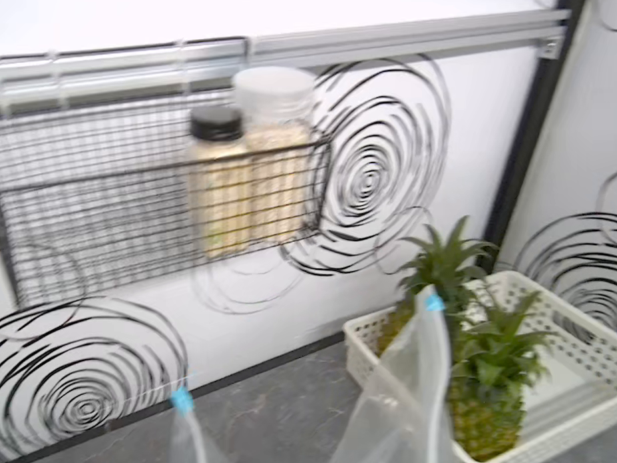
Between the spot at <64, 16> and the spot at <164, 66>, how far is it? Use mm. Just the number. 91
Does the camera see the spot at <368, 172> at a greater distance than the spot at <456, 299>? Yep
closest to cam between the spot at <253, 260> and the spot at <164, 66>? spot at <164, 66>
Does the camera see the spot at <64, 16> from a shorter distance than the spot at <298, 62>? Yep
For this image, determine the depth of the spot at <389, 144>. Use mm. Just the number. 689
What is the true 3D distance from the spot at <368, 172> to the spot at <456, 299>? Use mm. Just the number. 230
